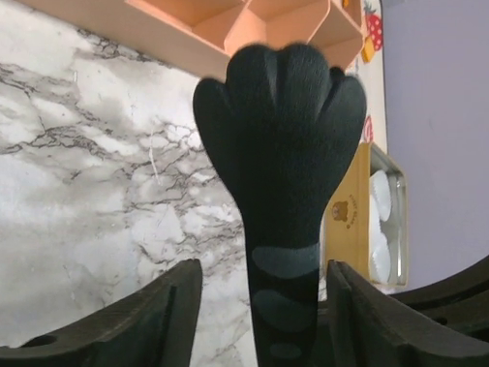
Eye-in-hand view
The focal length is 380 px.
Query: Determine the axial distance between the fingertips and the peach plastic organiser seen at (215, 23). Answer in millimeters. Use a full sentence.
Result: The approach-axis offset between the TCP and the peach plastic organiser seen at (215, 23) is 194 millimeters.
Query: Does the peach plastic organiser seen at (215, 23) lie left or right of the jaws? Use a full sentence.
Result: Relative to my fingers, the peach plastic organiser seen at (215, 23) is on my left.
